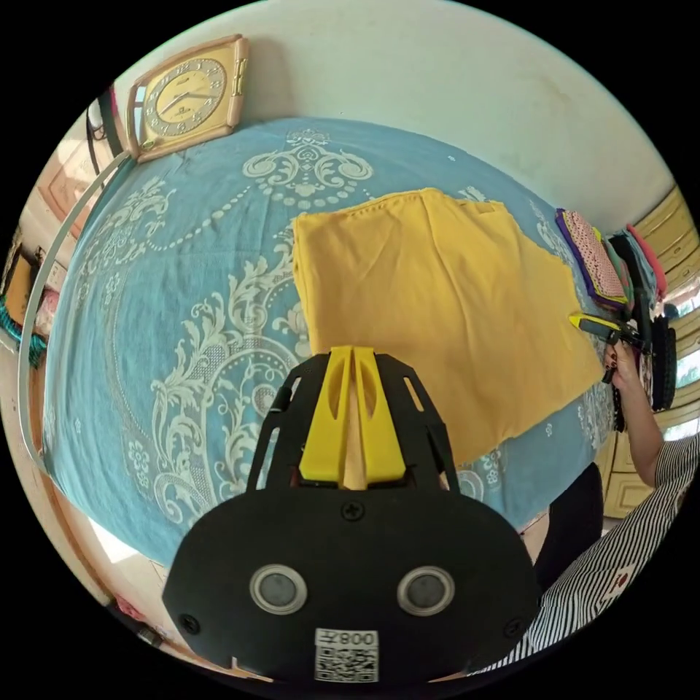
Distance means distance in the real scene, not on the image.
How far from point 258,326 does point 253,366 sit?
0.059 m

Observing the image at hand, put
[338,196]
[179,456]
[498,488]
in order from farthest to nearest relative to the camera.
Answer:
[338,196] → [498,488] → [179,456]

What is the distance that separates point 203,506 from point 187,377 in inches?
7.70

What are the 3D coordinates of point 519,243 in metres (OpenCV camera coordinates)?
(0.484, -0.326, 0.418)

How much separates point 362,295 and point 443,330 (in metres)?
0.146

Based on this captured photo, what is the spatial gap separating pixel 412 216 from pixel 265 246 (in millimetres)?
285

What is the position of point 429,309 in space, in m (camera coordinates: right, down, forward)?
(0.128, -0.078, 0.320)

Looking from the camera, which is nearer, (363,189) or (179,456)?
(179,456)

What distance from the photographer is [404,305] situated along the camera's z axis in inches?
12.25

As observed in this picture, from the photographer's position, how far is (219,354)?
25.8 cm

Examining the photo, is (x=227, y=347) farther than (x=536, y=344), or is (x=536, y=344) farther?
(x=536, y=344)

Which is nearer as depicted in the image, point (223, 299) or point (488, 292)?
point (223, 299)

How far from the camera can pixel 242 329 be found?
273mm

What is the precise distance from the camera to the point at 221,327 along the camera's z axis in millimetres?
267

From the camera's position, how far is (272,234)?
1.028ft

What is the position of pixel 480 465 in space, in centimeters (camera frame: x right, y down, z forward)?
(22.6, 19.0, 28.7)

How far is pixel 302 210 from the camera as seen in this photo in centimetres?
33.4

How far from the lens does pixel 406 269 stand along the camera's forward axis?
0.323m

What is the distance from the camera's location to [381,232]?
0.331 metres

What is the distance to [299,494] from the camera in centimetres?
5.2

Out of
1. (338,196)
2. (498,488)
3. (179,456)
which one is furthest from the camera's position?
(338,196)

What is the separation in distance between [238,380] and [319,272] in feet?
0.638

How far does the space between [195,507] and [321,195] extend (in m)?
0.613
